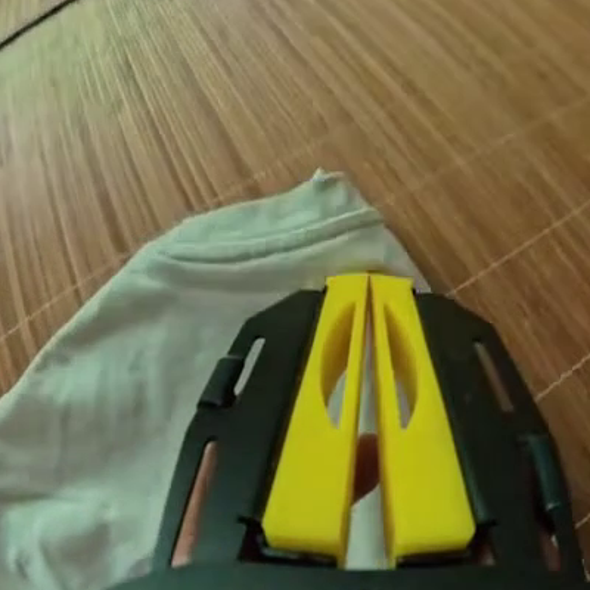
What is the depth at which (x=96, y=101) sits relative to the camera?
0.312m

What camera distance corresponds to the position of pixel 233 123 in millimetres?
280

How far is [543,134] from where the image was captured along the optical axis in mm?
240

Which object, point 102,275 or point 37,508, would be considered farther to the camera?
point 102,275

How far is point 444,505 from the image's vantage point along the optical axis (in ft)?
0.206

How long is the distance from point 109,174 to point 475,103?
0.881 ft

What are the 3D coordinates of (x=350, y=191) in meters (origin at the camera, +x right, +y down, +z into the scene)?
(0.027, -0.052, 0.203)

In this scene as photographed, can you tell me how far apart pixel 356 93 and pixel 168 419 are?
9.52 inches

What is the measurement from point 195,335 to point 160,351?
2.2cm

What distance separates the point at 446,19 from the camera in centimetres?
28.3

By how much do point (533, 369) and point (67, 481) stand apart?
0.878 feet

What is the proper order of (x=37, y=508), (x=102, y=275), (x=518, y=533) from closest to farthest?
(x=518, y=533)
(x=37, y=508)
(x=102, y=275)

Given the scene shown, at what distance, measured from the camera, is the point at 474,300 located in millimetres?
217

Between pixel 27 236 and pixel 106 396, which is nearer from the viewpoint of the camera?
pixel 106 396

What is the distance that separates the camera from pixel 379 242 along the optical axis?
19.6 cm

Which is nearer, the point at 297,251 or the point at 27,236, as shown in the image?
the point at 297,251

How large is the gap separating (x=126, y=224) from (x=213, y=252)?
3.93 inches

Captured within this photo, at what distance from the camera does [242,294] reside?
211 millimetres

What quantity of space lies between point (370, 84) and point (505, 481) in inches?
11.02

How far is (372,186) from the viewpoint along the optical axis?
0.249 meters

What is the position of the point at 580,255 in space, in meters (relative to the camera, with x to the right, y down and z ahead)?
(0.173, -0.024, 0.213)

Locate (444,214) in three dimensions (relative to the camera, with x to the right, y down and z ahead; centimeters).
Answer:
(8.9, -4.9, 23.5)

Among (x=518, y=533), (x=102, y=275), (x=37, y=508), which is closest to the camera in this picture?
(x=518, y=533)
